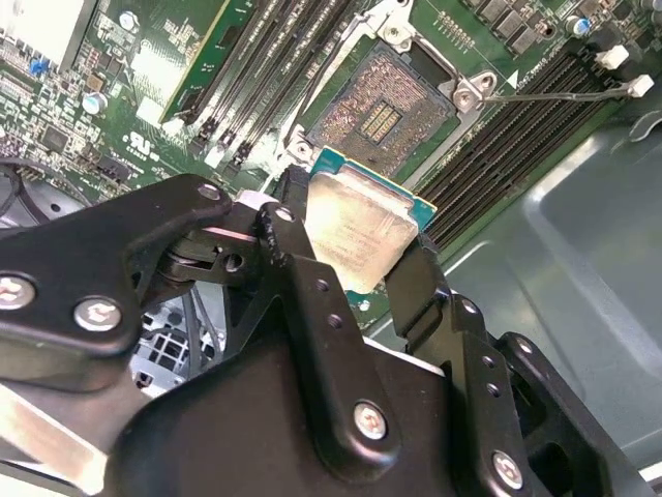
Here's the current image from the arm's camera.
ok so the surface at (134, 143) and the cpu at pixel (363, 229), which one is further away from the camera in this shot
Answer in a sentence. Between the surface at (134, 143) and the cpu at pixel (363, 229), the more distant from the lens is the surface at (134, 143).
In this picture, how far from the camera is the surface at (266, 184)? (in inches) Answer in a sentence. Along the camera's viewing axis, the surface at (266, 184) is 9.1 inches out.
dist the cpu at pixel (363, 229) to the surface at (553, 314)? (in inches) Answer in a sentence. The Euclidean distance from the cpu at pixel (363, 229) to the surface at (553, 314) measures 3.8 inches.
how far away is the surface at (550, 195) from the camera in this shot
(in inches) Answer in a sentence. The distance from the camera to the surface at (550, 195) comes out to 8.7 inches.
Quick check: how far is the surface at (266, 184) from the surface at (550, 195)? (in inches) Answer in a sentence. The surface at (550, 195) lies at a distance from the surface at (266, 184) of about 6.1 inches.
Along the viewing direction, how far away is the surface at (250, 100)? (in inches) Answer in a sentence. Relative to the camera, the surface at (250, 100) sits at a depth of 8.0 inches.
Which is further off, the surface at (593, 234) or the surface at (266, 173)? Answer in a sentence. Of the surface at (593, 234) and the surface at (266, 173), the one sitting further away is the surface at (266, 173).
